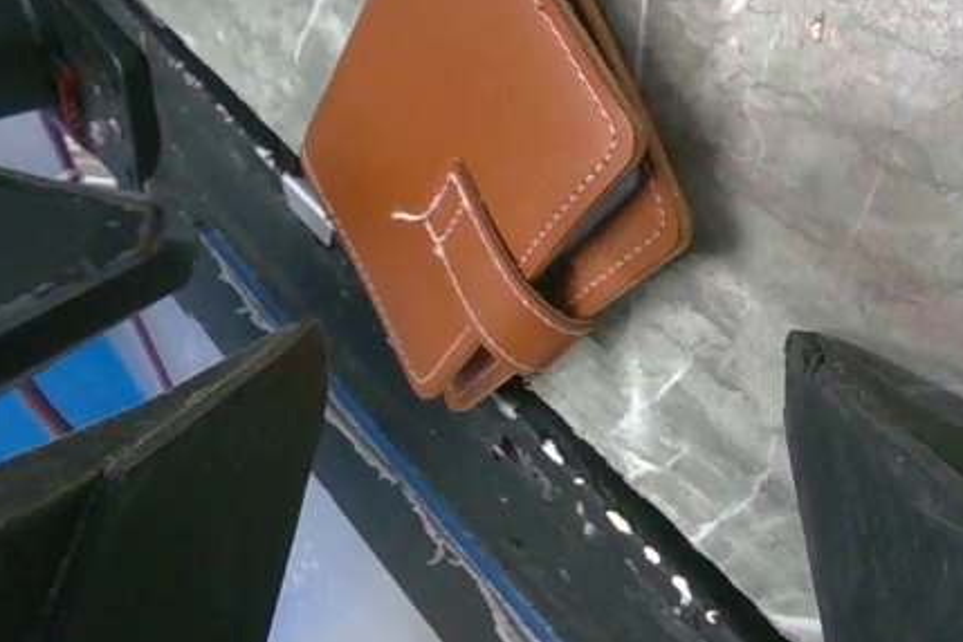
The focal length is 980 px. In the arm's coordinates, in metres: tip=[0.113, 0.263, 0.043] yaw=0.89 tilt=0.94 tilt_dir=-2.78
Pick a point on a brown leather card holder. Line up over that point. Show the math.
Brown leather card holder: pixel (488, 162)
Spot straight below the gripper: (694, 282)
Offset right in the picture ≈ -0.035 m
Offset up in the picture ≈ 0.016 m
Picture right, in the arm's axes = (cos(yaw), sin(yaw)) = (cos(0.89), sin(0.89)) = (0.629, 0.777)
Picture up, in the arm's axes = (-sin(yaw), cos(yaw)) = (-0.777, 0.629)
Move = offset right × picture right + offset up × picture up = -0.035 × (0.629, 0.777) + 0.016 × (-0.777, 0.629) = (-0.034, -0.017) m
New position = tip + move = (0.113, 0.263) + (-0.034, -0.017) = (0.079, 0.246) m
Distance to move = √((-0.034)² + (-0.017)²) = 0.038 m
Lined up to begin with (within 0.02 m)? 0.038 ≥ 0.02, so no
